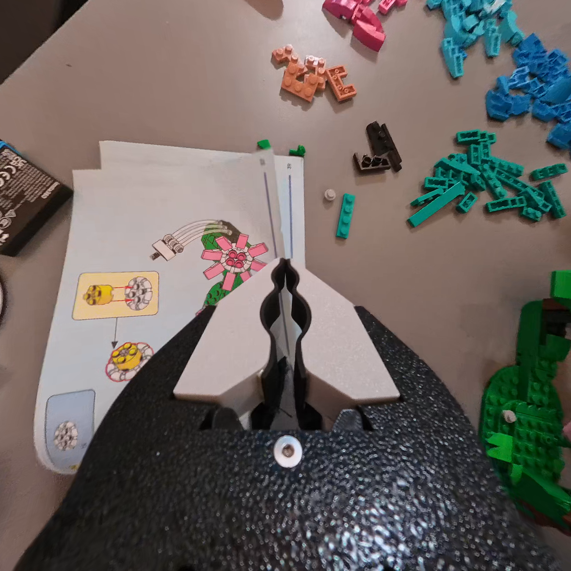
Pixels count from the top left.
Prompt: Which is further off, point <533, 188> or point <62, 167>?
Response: point <533, 188>

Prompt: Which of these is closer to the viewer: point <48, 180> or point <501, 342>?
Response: point <48, 180>

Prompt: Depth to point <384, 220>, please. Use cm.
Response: 17.5

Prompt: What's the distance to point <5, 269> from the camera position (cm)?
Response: 13.6

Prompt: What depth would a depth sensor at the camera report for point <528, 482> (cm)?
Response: 15.2

